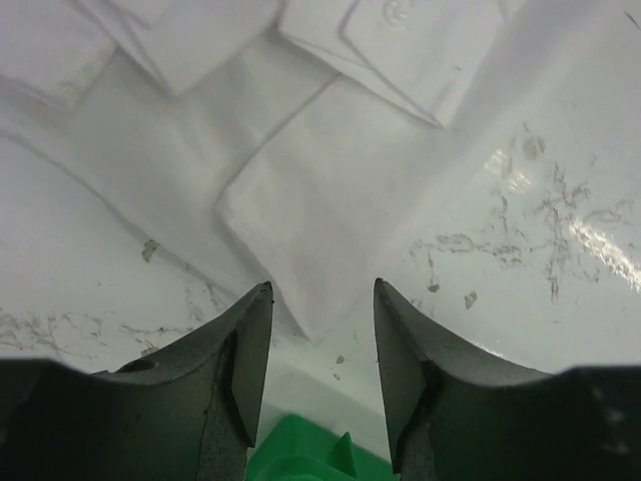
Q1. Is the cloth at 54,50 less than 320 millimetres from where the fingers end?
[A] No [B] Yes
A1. [B]

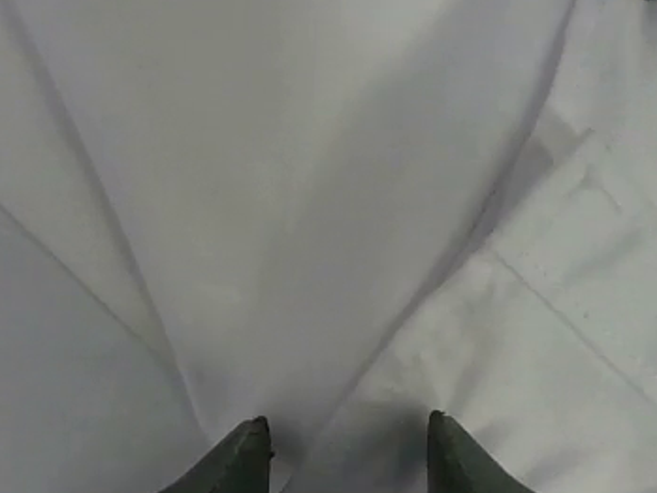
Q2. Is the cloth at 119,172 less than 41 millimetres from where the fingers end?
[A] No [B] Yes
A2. [A]

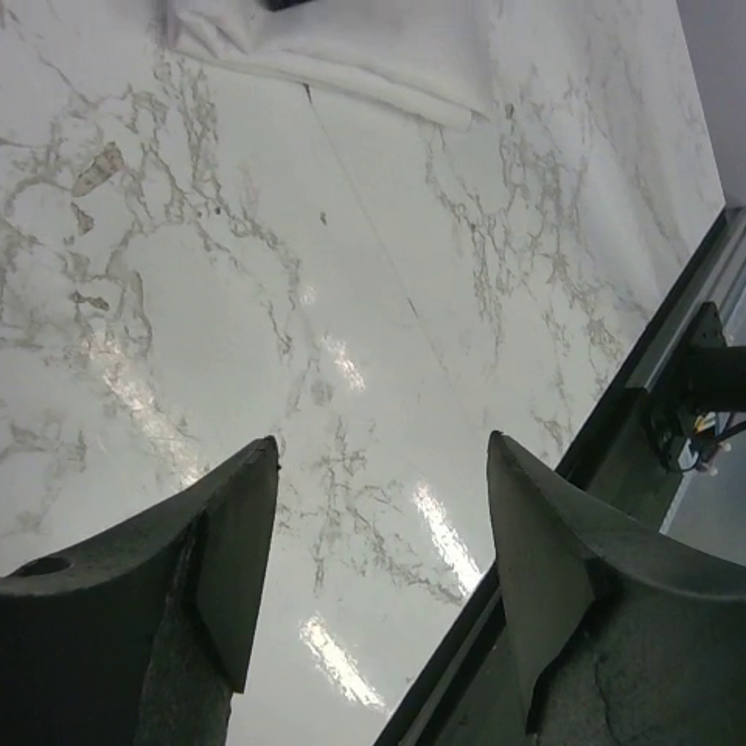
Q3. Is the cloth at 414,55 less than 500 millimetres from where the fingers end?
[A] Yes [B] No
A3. [A]

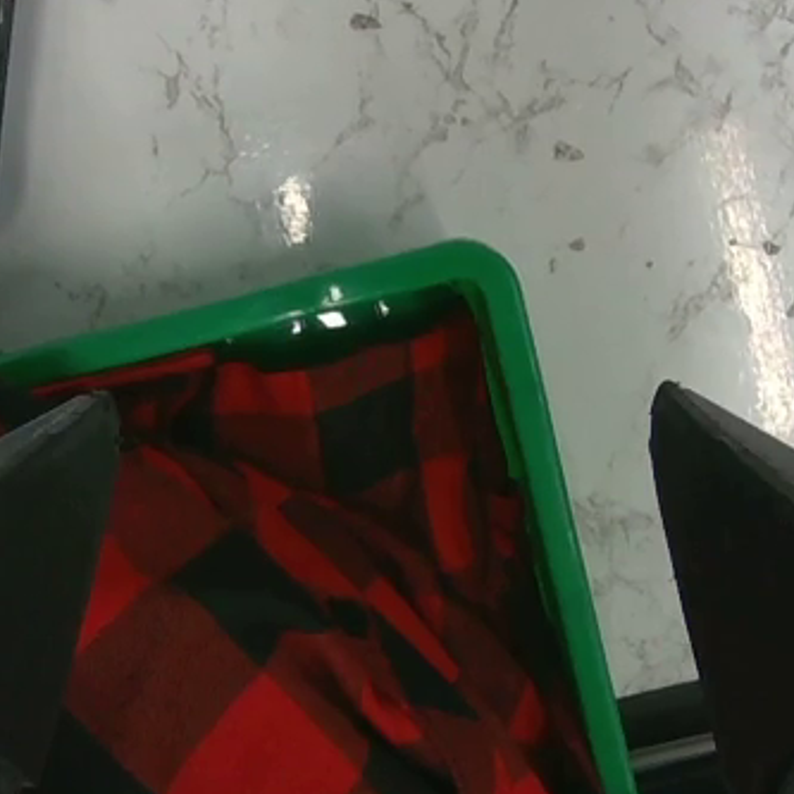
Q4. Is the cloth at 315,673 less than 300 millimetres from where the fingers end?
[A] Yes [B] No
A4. [A]

